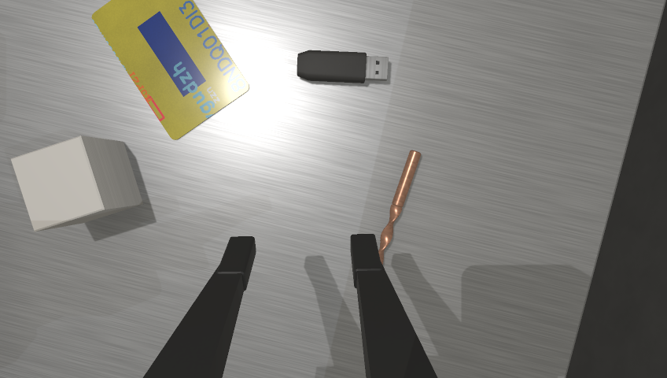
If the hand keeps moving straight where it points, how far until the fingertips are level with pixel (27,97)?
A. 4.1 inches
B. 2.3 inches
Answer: A. 4.1 inches
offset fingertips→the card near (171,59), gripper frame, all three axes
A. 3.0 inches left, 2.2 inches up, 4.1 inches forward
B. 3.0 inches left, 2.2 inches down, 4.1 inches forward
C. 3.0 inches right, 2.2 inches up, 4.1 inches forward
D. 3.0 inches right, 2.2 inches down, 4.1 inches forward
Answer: A. 3.0 inches left, 2.2 inches up, 4.1 inches forward
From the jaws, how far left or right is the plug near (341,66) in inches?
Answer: 0.7 inches right.
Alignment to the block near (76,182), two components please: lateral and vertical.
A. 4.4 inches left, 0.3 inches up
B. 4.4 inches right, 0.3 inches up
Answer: A. 4.4 inches left, 0.3 inches up
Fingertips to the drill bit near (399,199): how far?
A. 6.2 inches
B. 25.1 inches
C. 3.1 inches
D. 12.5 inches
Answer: C. 3.1 inches
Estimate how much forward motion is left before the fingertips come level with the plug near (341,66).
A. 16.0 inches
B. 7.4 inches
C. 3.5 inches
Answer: C. 3.5 inches
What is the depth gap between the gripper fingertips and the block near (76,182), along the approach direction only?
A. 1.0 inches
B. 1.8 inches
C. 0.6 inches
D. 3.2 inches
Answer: B. 1.8 inches
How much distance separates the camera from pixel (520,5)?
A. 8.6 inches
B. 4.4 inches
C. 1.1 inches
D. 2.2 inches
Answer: A. 8.6 inches
